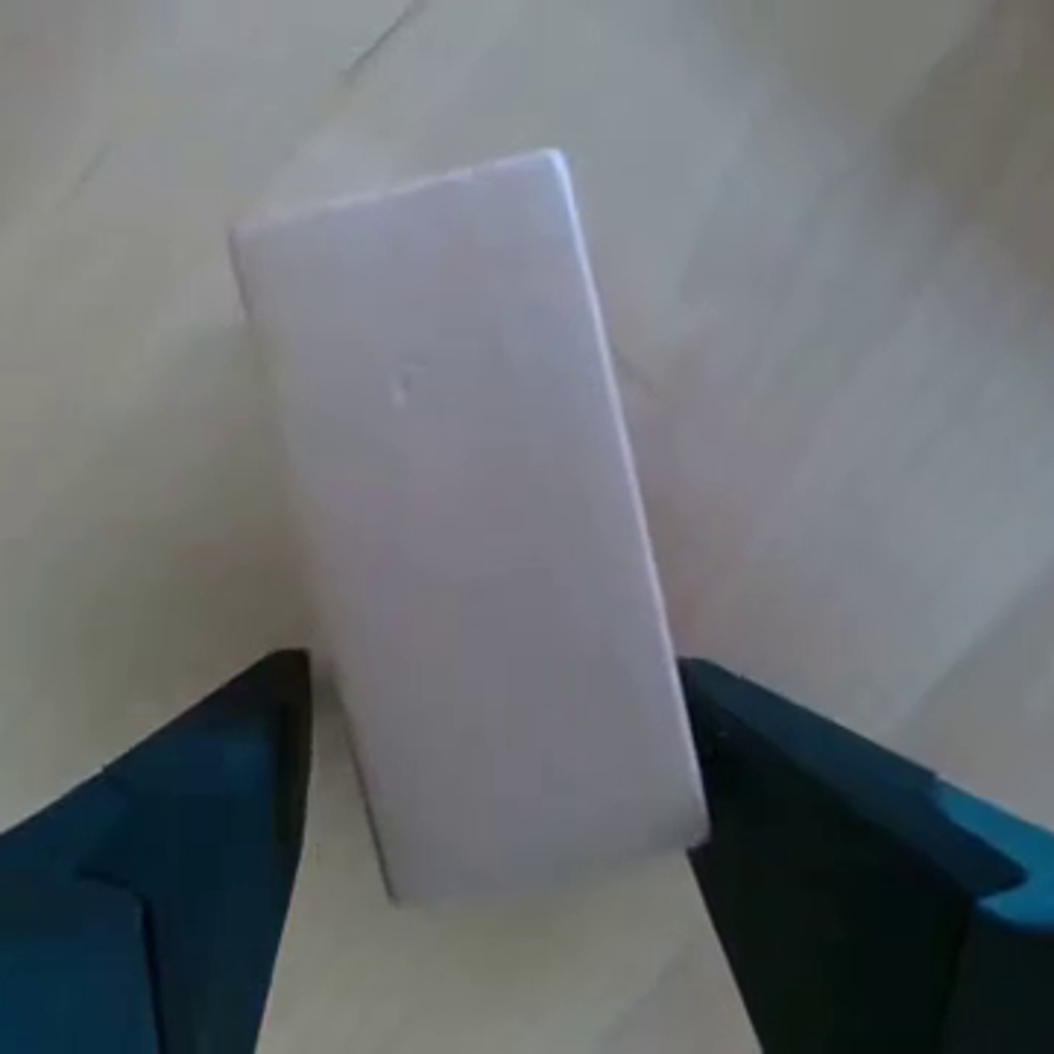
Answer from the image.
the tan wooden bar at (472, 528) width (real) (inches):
1.1
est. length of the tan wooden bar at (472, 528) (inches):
2.3
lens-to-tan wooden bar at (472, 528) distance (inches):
3.1
